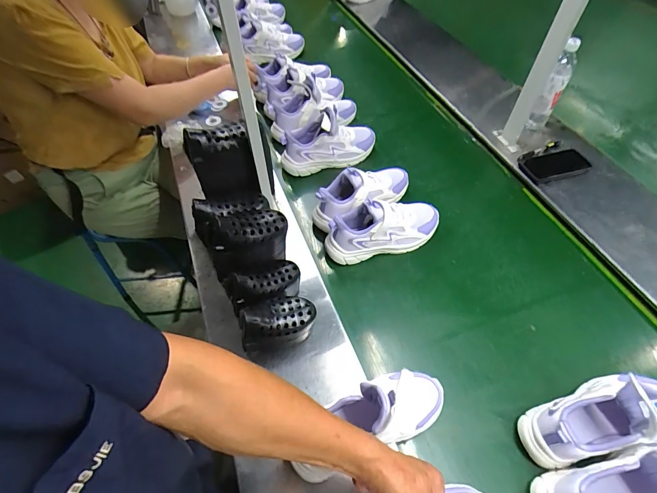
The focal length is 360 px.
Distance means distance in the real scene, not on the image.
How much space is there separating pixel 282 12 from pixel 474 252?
1.165 metres

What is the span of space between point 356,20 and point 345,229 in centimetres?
121.8

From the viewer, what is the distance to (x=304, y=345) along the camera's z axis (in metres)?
0.655

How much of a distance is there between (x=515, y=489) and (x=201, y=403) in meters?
0.514

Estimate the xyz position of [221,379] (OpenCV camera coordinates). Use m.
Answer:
(-0.097, 0.120, 0.322)

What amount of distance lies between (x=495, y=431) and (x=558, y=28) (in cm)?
75.6

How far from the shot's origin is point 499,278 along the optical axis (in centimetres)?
74.1

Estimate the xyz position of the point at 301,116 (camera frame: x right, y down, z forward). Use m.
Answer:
(-0.071, -0.345, 0.945)

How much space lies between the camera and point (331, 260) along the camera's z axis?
0.768 meters

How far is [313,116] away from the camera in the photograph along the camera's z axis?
891 millimetres

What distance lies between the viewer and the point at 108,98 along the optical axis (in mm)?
821

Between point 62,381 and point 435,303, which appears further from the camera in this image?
point 435,303

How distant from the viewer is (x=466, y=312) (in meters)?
0.694

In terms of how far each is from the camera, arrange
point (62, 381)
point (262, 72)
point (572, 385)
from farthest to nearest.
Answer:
point (262, 72), point (572, 385), point (62, 381)

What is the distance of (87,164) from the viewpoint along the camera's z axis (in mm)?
934

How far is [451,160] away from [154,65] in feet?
3.015

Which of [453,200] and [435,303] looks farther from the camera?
[453,200]

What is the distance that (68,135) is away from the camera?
87.4 cm

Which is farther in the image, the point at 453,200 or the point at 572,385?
the point at 453,200

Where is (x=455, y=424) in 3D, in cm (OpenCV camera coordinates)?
(21.3, 29.9, 59.9)

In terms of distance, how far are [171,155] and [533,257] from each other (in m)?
0.907

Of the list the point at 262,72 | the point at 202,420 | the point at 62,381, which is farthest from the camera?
the point at 262,72

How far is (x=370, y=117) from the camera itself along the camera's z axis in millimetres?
1044
